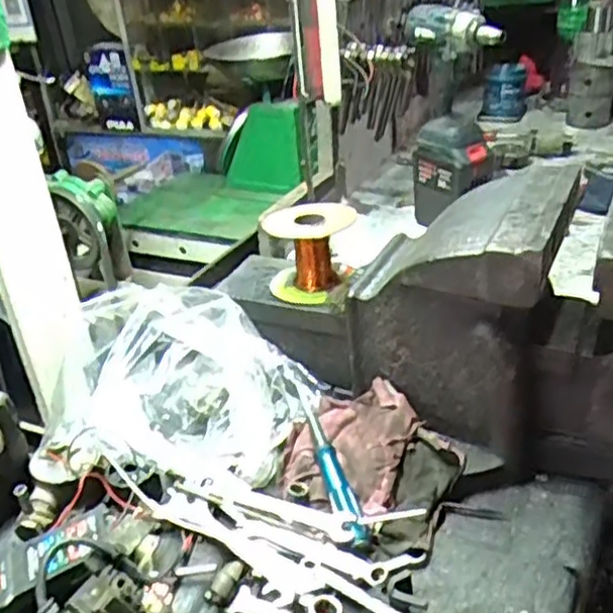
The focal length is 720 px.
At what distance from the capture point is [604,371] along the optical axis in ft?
2.083

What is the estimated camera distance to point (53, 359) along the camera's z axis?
0.936 metres

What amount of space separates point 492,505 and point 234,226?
0.902 m

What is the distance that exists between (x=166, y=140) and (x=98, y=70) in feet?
0.815

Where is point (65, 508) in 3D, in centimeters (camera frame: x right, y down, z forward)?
(-23.3, 19.5, 69.4)

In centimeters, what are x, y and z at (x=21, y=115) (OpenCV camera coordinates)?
(-34.5, -23.1, 87.8)

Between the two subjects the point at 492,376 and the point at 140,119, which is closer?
the point at 492,376

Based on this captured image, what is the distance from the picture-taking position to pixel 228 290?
0.799 metres

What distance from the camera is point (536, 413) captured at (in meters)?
0.685

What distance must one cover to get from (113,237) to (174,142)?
2.288 feet

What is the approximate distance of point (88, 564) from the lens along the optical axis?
0.596 meters

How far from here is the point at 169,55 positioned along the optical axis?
5.862ft

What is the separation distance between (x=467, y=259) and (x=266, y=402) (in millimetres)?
266

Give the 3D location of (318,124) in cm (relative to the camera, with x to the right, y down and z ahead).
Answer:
(2.0, -30.1, 119.3)

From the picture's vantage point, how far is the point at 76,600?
22.53 inches

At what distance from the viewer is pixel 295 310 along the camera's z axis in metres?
0.759

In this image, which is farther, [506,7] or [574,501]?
[506,7]

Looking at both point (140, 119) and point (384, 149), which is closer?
point (384, 149)

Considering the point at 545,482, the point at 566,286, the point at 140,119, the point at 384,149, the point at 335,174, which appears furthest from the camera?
the point at 140,119

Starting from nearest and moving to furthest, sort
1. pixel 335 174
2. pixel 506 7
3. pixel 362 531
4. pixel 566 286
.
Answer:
pixel 362 531
pixel 566 286
pixel 335 174
pixel 506 7

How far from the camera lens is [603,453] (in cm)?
67.7

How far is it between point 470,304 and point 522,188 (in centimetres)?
13.9

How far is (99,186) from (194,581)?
719mm
